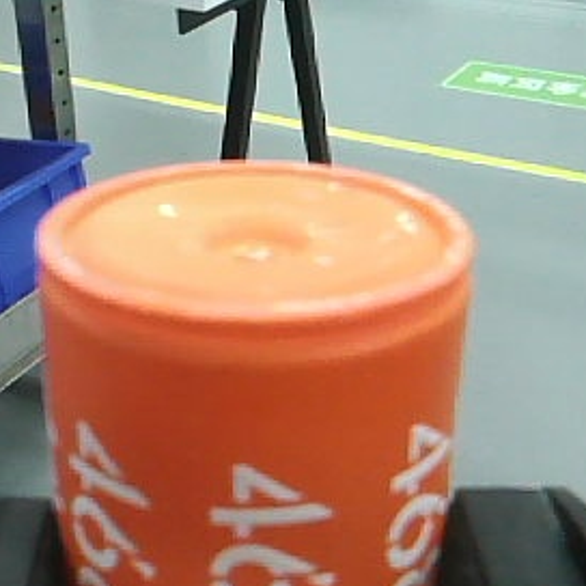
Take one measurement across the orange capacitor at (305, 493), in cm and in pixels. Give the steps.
Actual span ≈ 4.0 cm
Endpoints: (54, 493), (451, 493)
Apparent span = 451 − 54 = 397 px
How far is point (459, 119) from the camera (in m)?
3.144
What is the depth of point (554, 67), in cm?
354.3
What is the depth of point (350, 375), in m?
0.090
